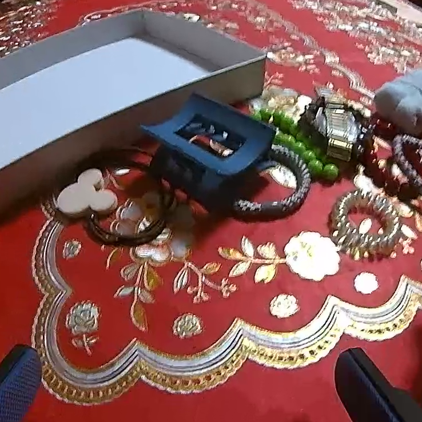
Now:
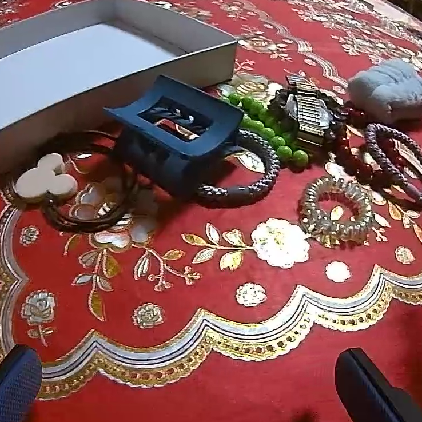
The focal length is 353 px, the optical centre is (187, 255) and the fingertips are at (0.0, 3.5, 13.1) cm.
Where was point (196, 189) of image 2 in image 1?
[231, 205]
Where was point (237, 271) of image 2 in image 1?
[270, 283]
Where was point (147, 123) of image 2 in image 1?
[183, 141]
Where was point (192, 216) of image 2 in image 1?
[228, 230]
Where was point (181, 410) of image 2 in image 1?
[215, 414]
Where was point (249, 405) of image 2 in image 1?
[278, 410]
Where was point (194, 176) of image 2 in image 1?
[229, 192]
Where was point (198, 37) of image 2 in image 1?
[228, 51]
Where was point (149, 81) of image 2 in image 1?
[183, 99]
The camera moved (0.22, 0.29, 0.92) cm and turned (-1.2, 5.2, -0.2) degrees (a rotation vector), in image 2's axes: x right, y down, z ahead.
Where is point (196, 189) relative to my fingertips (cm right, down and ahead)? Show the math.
In image 1: (231, 205)
Lens distortion: small
Corrected for the turn = (231, 205) rotated by (1.2, -5.2, 0.2) degrees = (199, 198)
Disparity in y = 198 - 189 = 9 px, too small to triangulate
Depth ≈ 17.9 cm
Right of the camera = (x - centre x) * depth / focal length = (196 - 187) * 17.9 / 353 = 0.5 cm
Down from the camera = (y - centre y) * depth / focal length = (189 - 255) * 17.9 / 353 = -3.3 cm
Offset = (right, down, depth) - fingertips = (0.5, -3.3, 17.9) - (0.0, 3.5, 13.1) = (0.5, -6.8, 4.8) cm
Between the fingers? no
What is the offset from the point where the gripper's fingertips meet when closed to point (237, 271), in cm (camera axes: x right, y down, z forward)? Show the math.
In image 1: (270, 283)
Lens distortion: small
Corrected for the turn = (270, 283) rotated by (1.2, -5.2, 0.2) degrees = (237, 275)
Disparity in y = 275 - 271 = 4 px, too small to triangulate
Depth ≈ 15.8 cm
Right of the camera = (x - centre x) * depth / focal length = (237 - 187) * 15.8 / 353 = 2.2 cm
Down from the camera = (y - centre y) * depth / focal length = (271 - 255) * 15.8 / 353 = 0.7 cm
Offset = (right, down, depth) - fingertips = (2.2, 0.7, 15.8) - (0.0, 3.5, 13.1) = (2.2, -2.8, 2.7) cm
Between the fingers? no
